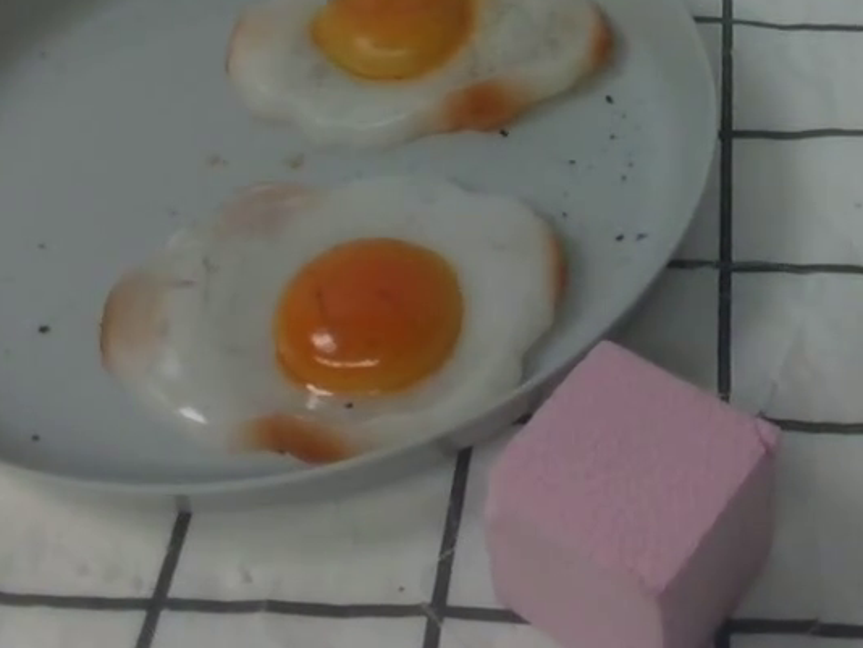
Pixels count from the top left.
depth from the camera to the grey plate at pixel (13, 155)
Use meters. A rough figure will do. 0.33 m
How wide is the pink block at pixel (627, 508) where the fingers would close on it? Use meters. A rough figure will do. 0.05 m
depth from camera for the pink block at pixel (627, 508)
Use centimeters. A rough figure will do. 22 cm
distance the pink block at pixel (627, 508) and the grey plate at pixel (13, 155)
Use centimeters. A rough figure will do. 18 cm
